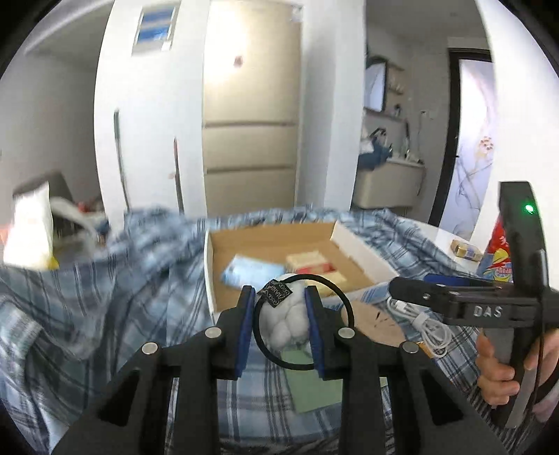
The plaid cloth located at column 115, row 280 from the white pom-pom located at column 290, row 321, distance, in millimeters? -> 239 millimeters
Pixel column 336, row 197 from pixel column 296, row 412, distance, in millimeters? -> 1446 millimeters
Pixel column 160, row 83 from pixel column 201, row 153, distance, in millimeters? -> 657 millimeters
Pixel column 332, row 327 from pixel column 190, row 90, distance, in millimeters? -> 1663 millimeters
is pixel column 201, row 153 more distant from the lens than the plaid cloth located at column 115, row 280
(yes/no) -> yes
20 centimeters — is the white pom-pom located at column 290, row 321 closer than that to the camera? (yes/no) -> yes
